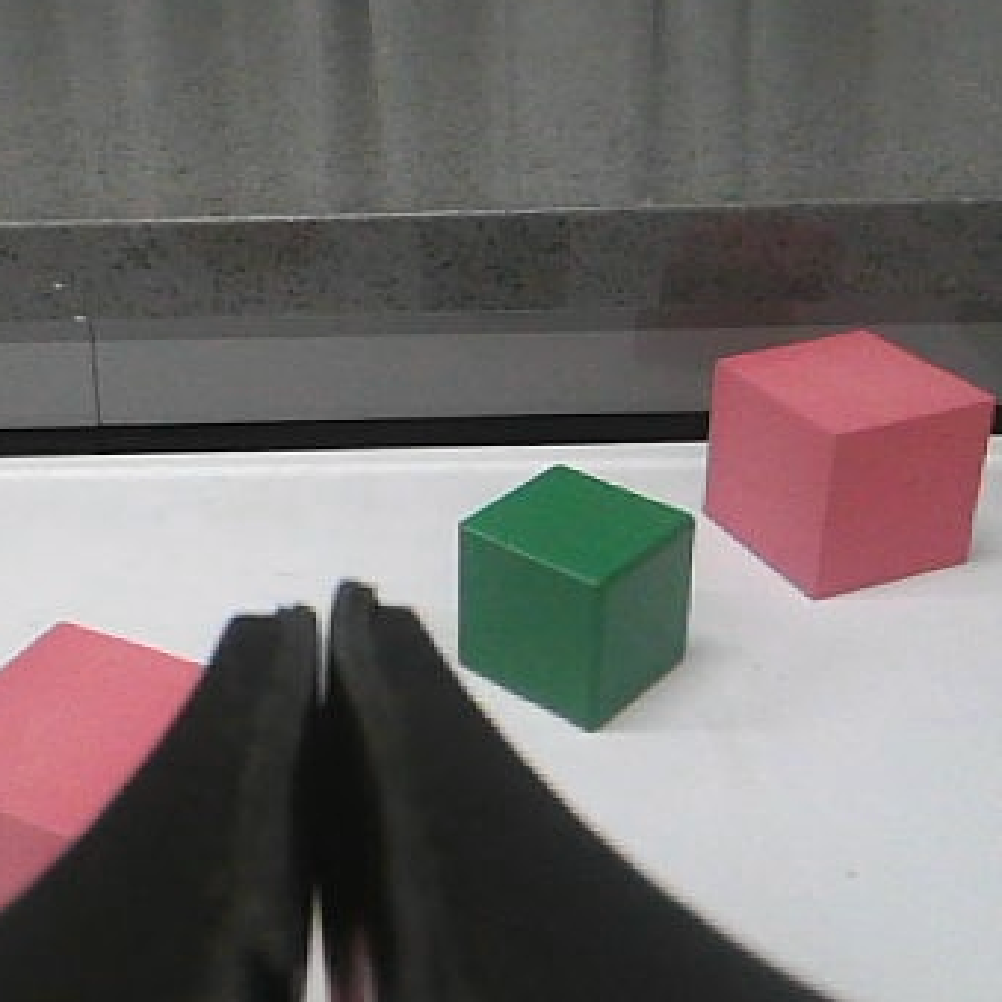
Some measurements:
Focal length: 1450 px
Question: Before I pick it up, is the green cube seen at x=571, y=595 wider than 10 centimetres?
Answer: Nope

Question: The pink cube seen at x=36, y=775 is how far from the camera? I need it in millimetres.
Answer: 304 millimetres

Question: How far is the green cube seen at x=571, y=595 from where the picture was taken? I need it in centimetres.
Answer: 39.2 centimetres

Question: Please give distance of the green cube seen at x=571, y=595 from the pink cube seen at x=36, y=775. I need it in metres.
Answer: 0.156 metres

